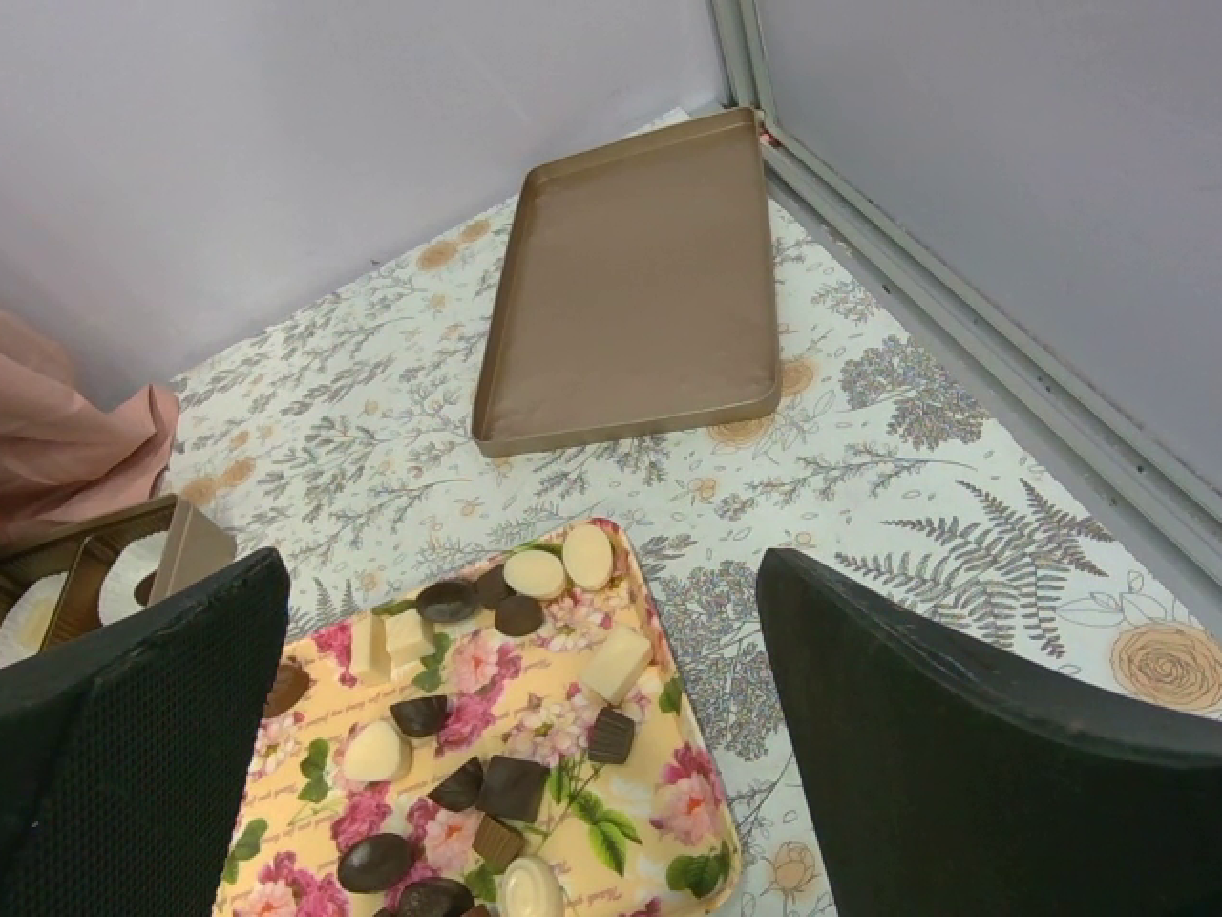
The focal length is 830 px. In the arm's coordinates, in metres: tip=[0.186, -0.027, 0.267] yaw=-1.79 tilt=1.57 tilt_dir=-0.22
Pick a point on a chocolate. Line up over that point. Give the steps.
Chocolate: at (512, 782)
Spot straight below the gripper: (764, 891)
Offset right in the image: about -0.105 m
Offset up in the image: about 0.052 m
Image right, in the arm's axes = (cos(yaw), sin(yaw)) = (cos(-1.79), sin(-1.79)) = (-0.217, -0.976)
Image up, in the arm's axes = (-sin(yaw), cos(yaw)) = (0.976, -0.217)
Move = offset right * image right + offset up * image up = -0.105 * (-0.217, -0.976) + 0.052 * (0.976, -0.217) = (0.074, 0.091) m
Goal = tip + move = (0.186, -0.027) + (0.074, 0.091) = (0.260, 0.064) m
Distance to move = sqrt(0.074^2 + 0.091^2) = 0.117 m
Already lined up (within 0.02 m)? 0.117 >= 0.02, so no
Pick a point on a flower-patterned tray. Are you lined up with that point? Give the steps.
Flower-patterned tray: at (636, 841)
Spot straight below the gripper: (764, 891)
Offset right in the image: about -0.052 m
Offset up in the image: about 0.025 m
Image right, in the arm's axes = (cos(yaw), sin(yaw)) = (cos(-1.79), sin(-1.79)) = (-0.217, -0.976)
Image up, in the arm's axes = (-sin(yaw), cos(yaw)) = (0.976, -0.217)
Move = offset right * image right + offset up * image up = -0.052 * (-0.217, -0.976) + 0.025 * (0.976, -0.217) = (0.036, 0.045) m
Goal = tip + move = (0.186, -0.027) + (0.036, 0.045) = (0.222, 0.018) m
Distance to move = sqrt(0.036^2 + 0.045^2) = 0.058 m
Lined up (within 0.02 m)? 0.058 >= 0.02, so no
